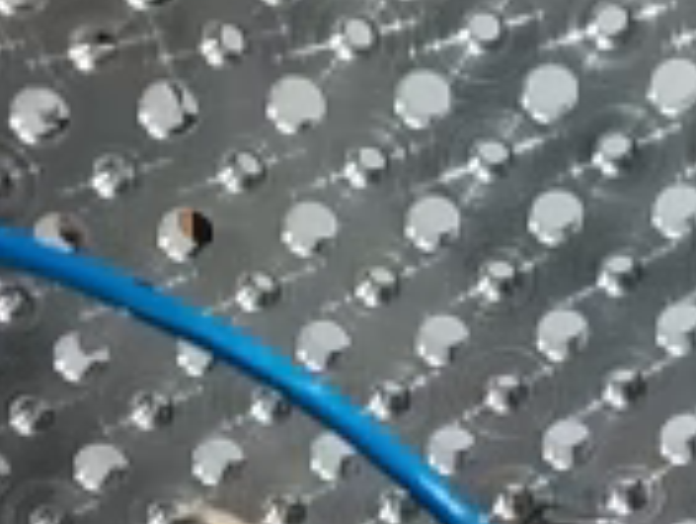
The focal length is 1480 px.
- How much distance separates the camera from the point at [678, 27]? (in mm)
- 228 mm
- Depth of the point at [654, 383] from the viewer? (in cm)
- 24.3 cm
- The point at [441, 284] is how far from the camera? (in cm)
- 24.4 cm
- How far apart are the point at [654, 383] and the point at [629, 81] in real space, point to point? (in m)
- 0.050 m
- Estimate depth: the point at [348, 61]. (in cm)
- 23.6 cm
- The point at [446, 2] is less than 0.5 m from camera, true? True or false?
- true
